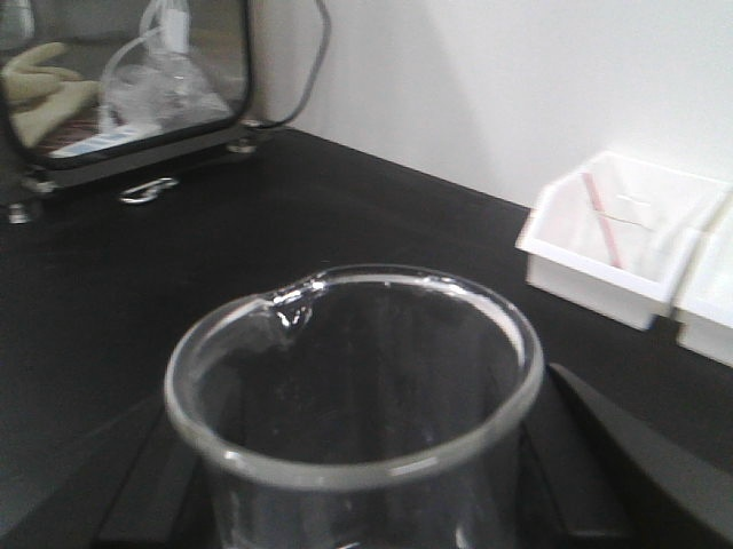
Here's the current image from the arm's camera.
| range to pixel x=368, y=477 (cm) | 8 |
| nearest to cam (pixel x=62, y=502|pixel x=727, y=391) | pixel x=62, y=502 |
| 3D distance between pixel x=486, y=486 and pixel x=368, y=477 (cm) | 2 |
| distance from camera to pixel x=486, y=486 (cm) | 8 |
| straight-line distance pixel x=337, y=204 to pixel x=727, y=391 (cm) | 53 |
